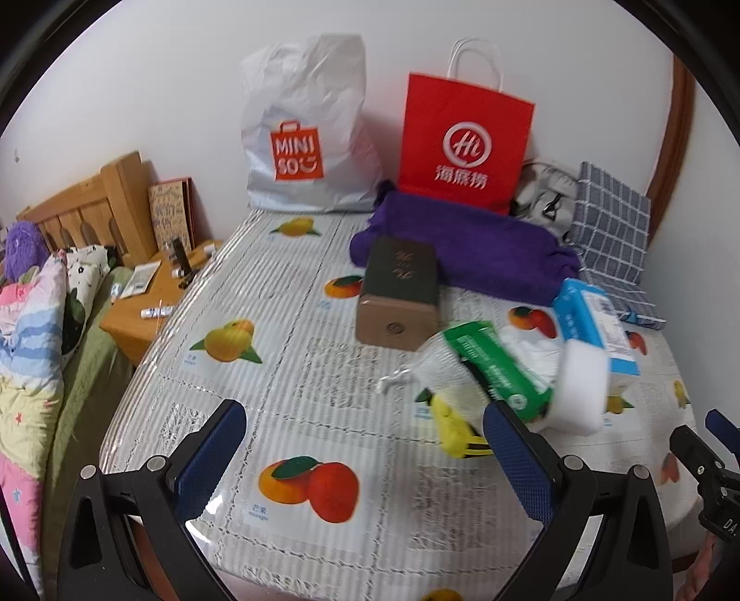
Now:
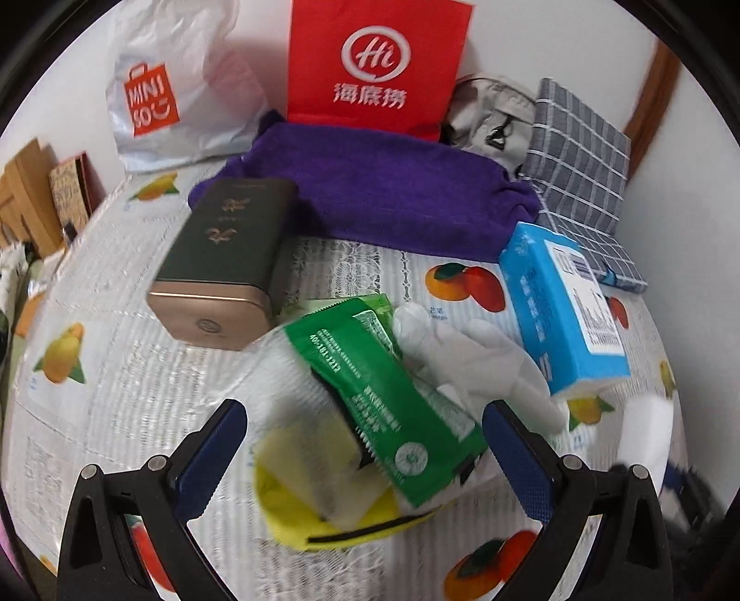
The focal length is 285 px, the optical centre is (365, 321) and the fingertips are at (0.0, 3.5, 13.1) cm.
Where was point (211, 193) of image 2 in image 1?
[382, 245]
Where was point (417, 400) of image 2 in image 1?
[519, 373]
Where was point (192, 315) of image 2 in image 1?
[388, 320]
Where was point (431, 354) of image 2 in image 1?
[520, 353]
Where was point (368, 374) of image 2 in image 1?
[492, 359]
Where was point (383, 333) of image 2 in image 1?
[496, 339]
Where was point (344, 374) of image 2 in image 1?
[479, 358]
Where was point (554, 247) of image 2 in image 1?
[588, 294]
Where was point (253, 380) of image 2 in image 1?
[431, 359]
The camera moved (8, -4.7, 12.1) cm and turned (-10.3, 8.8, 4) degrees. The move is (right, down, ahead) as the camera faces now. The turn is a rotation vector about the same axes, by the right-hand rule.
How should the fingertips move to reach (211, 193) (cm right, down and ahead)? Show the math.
Same point in image 1: (382, 245)
Lens distortion: too large to triangulate
Depth by eye ≈ 17.8 cm
Right of the camera ≈ -11.7 cm
Down from the camera ≈ -9.7 cm
Offset = (right, down, depth) - fingertips = (-11.7, -9.7, 17.8) - (0.0, 3.5, 13.1) = (-11.7, -13.2, 4.7) cm
Between the fingers? no
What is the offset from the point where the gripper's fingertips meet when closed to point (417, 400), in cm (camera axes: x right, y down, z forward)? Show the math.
Same point in image 1: (519, 373)
Lens distortion: significant, but it mostly cancels in the depth
Without the rotation = (519, 373) rotated by (10.3, -8.8, -4) degrees = (466, 311)
Parallax in y = 311 - 400 = -89 px
Pixels from centre = 311 - 321 = -10 px
Depth = (focal length * move down - pixels from centre * move ahead) / parallax = (285 * (-4.7) - (-10) * 12.1) / (-89) = (-1339.5 - (-121)) / (-89) = -1218.5 / (-89) = 13.7 cm
Right of the camera ≈ 2.6 cm
Down from the camera ≈ 4.0 cm
Offset = (right, down, depth) - fingertips = (2.6, 4.0, 13.7) - (0.0, 3.5, 13.1) = (2.6, 0.5, 0.6) cm
Between the fingers? maybe
